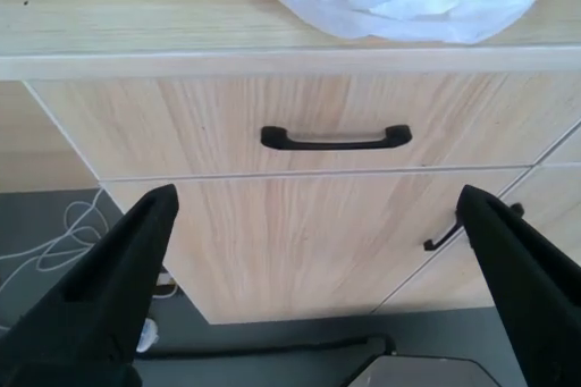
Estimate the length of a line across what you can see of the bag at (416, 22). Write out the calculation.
Actual size ~ 12.9 cm
Endpoints: (306, 22), (513, 22)
Size in pixels = 513 - 306 = 207 px
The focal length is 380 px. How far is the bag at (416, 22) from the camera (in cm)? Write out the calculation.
Depth = focal length * actual size / size in pixels = 380 * 12.9 / 207 = 23.7 cm
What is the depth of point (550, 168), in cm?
40.5
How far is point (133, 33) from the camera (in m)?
0.232
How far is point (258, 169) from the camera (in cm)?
36.2
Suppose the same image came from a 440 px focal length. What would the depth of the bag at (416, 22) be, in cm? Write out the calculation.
Depth = focal length * actual size / size in pixels = 440 * 12.9 / 207 = 27.4 cm
